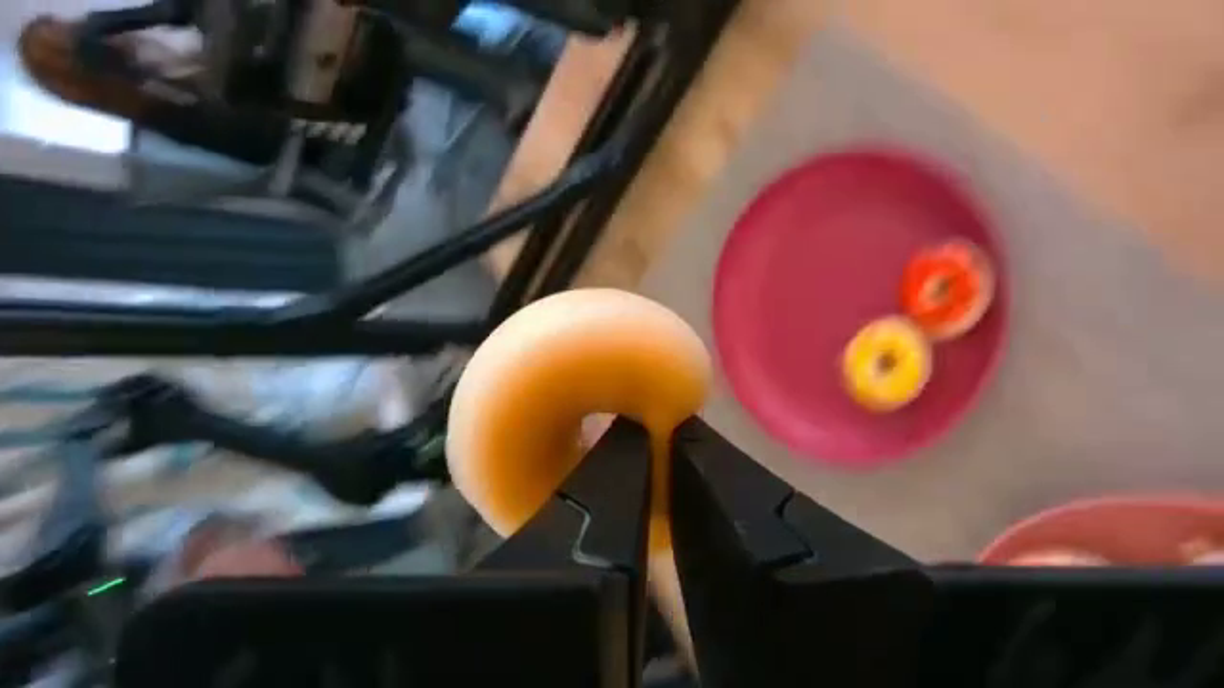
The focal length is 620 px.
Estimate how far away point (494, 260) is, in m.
0.708
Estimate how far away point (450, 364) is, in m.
0.626
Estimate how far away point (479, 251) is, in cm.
54.1
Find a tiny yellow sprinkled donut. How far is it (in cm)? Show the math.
Position in the image: (886, 360)
Edges: (853, 398), (921, 330)
Size in the image = √((921 - 853)² + (398 - 330)²) = 96 px
Physical size ≈ 5.6 cm
Depth = focal length × physical size / size in the image = 620 × 5.6 / 96 = 36.2 cm
